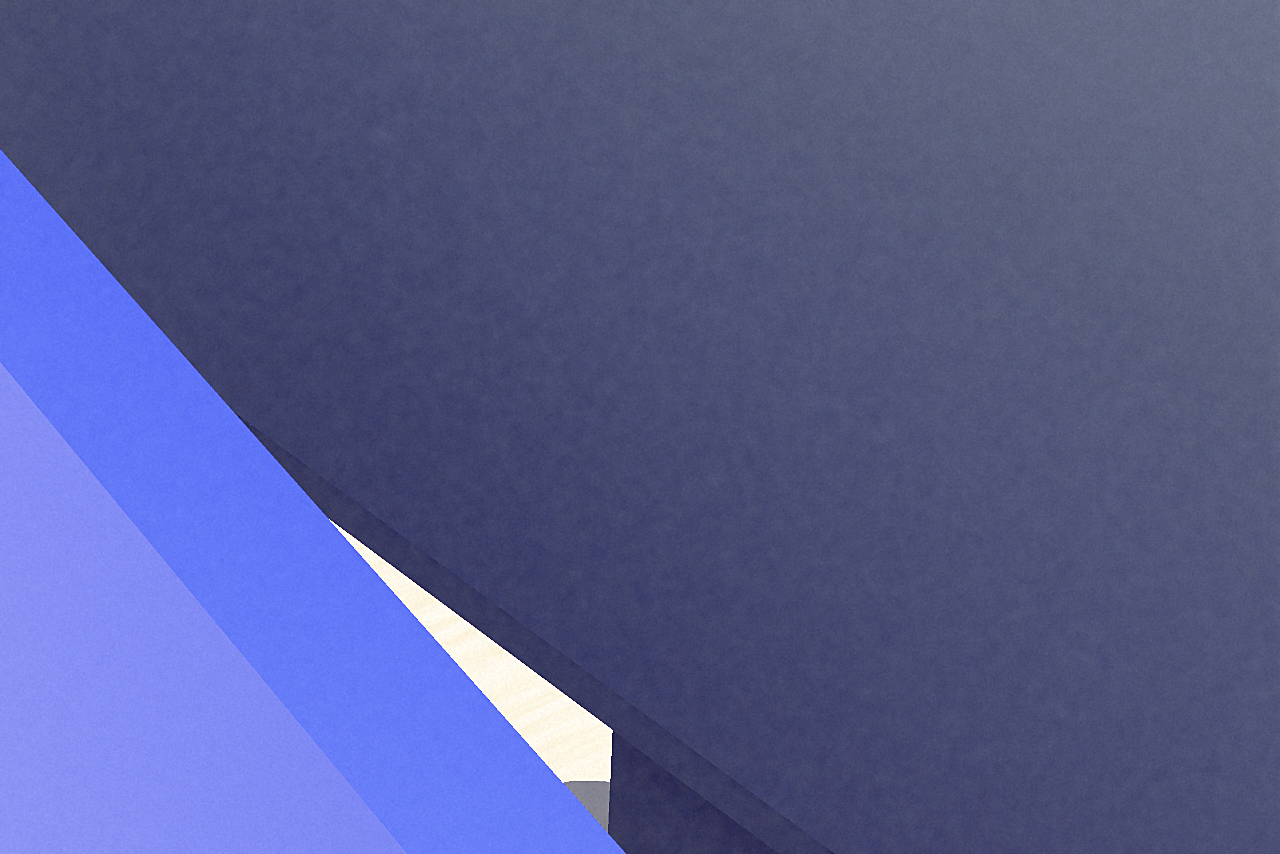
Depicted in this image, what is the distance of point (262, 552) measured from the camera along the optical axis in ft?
1.371

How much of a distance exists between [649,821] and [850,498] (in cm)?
13.5

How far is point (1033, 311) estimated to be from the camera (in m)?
0.533

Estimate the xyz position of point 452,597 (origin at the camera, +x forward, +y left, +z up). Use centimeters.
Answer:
(69.6, 3.7, -3.3)

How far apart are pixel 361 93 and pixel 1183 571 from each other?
186mm

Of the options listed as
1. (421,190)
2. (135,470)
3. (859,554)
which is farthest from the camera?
(421,190)

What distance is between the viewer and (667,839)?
27.46 inches

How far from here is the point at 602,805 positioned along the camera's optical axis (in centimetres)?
84.4

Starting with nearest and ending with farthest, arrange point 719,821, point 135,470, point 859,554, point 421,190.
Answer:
point 135,470 < point 859,554 < point 421,190 < point 719,821

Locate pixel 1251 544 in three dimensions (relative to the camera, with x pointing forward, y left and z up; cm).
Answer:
(52.1, -9.0, -1.7)

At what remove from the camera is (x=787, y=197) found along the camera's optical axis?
0.563 m

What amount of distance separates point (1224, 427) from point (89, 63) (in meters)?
0.281

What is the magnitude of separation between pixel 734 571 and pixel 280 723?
226 millimetres

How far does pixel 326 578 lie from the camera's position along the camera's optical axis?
41.5cm

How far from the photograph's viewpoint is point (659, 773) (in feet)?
2.259

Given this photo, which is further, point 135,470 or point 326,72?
point 326,72

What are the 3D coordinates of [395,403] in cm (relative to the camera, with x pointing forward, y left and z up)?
(67.8, 4.7, 0.4)

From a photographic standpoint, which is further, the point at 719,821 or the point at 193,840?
the point at 719,821

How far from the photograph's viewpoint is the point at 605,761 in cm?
86.9

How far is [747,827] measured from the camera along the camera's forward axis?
656mm

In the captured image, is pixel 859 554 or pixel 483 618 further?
pixel 483 618

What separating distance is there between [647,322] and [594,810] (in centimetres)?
26.1

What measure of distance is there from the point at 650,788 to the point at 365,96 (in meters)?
0.151
